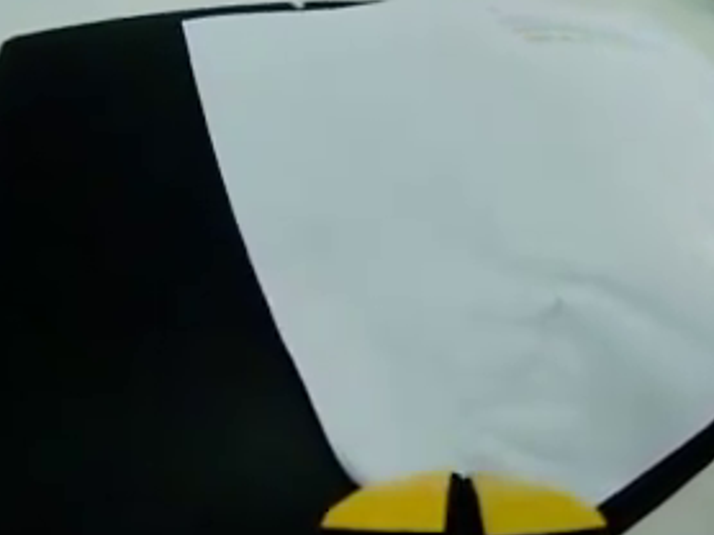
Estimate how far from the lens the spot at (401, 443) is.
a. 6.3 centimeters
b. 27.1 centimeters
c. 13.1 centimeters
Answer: c
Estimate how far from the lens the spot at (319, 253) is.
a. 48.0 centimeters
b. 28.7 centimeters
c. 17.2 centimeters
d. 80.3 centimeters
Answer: c
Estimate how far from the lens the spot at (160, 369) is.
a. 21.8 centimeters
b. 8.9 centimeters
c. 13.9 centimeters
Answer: c
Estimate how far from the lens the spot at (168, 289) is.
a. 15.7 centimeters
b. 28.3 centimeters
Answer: a
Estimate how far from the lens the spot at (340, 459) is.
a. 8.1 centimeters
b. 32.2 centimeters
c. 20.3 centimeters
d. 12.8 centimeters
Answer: d
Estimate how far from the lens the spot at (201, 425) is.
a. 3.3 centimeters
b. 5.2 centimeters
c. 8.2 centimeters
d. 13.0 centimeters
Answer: d
